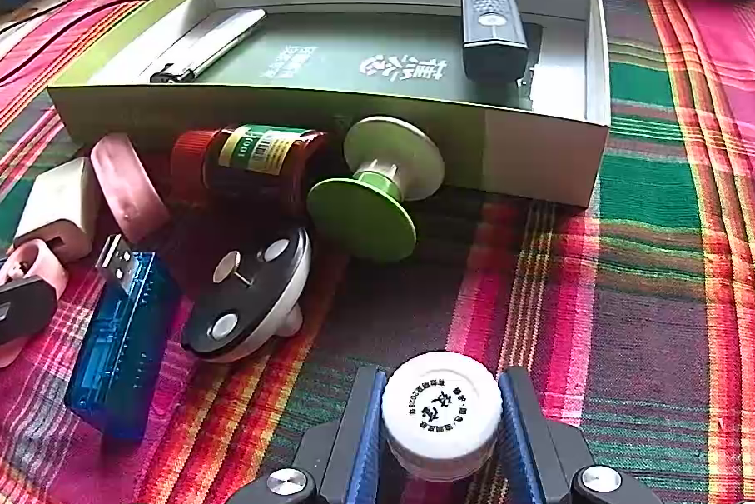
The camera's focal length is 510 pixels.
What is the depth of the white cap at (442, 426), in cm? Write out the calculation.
True size: about 2.9 cm
Edges: (442, 351), (442, 481)
Size in pixels = 481 - 351 = 130 px
Distance from the camera = focal length * true size / size in pixels = 510 * 2.9 / 130 = 11.4 cm
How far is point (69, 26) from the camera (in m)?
0.328
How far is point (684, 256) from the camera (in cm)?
15.3
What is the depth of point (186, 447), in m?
0.119
